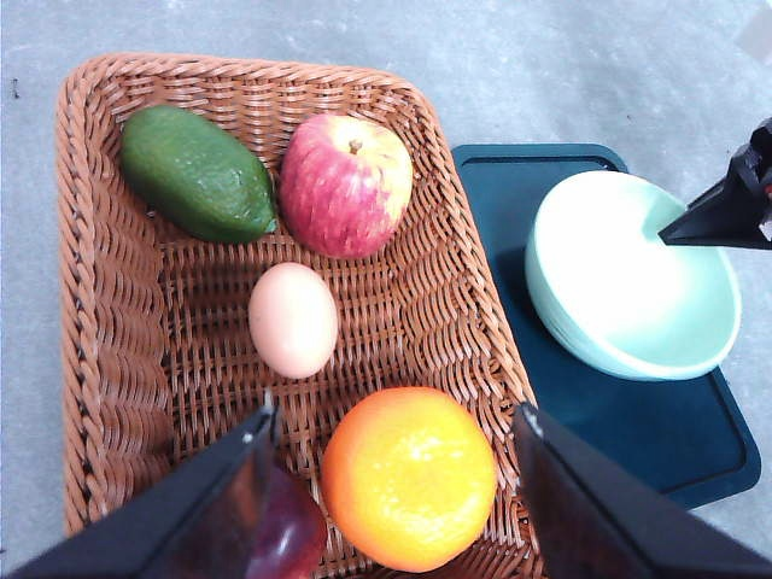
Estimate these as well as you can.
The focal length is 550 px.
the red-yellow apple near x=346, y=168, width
Around 6.7 cm, I'd say.
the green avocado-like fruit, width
Around 5.2 cm, I'd say.
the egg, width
Around 4.2 cm, I'd say.
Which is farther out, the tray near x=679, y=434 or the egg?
The tray, I'd say.
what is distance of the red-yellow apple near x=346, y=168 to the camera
The red-yellow apple near x=346, y=168 sits about 26.9 cm away.
